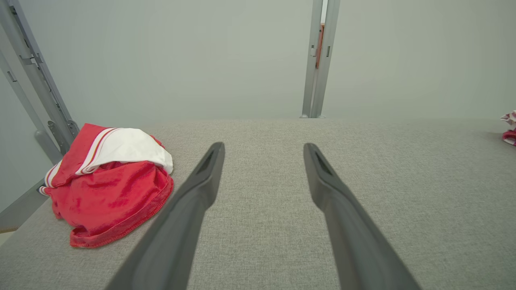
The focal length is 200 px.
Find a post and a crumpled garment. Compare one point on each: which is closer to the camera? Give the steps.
Post: pixel (320, 60), depth ~ 69.4 cm
Crumpled garment: pixel (109, 193), depth ~ 24.5 cm
Depths: 24.5 < 69.4
Closer to the camera: crumpled garment
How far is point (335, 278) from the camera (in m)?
0.187
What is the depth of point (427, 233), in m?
0.217
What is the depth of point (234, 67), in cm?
71.5
